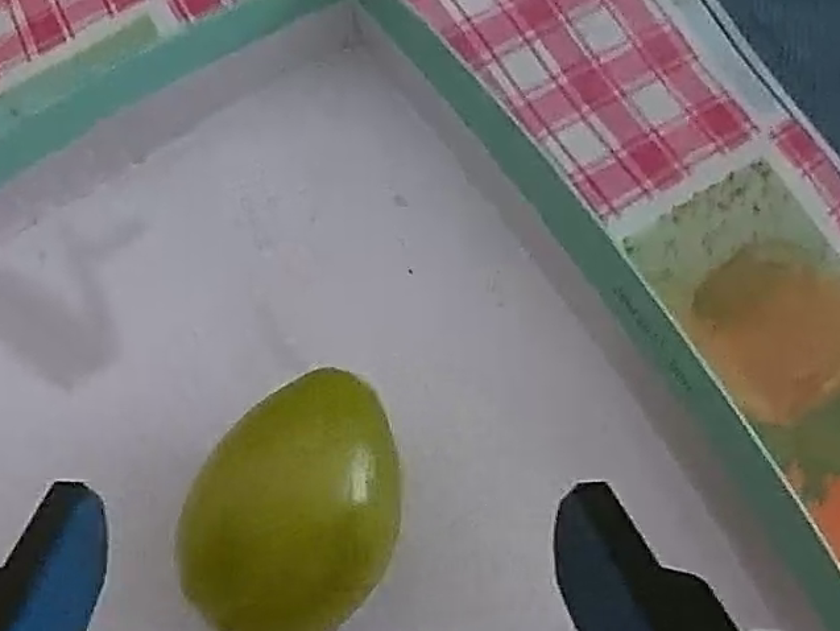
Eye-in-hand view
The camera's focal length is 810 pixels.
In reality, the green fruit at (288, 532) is 5 centimeters wide.
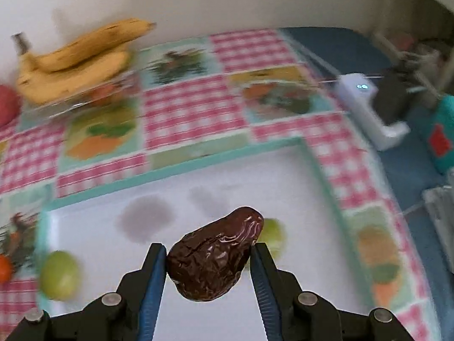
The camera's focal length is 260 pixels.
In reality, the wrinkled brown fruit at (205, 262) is 3 centimeters wide.
